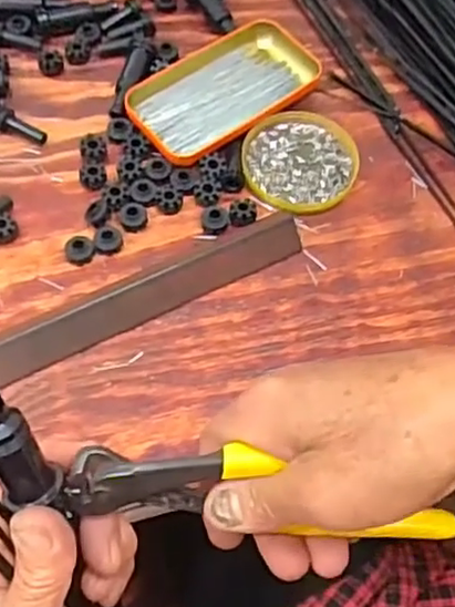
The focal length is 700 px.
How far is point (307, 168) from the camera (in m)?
0.500
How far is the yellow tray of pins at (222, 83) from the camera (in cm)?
52.9
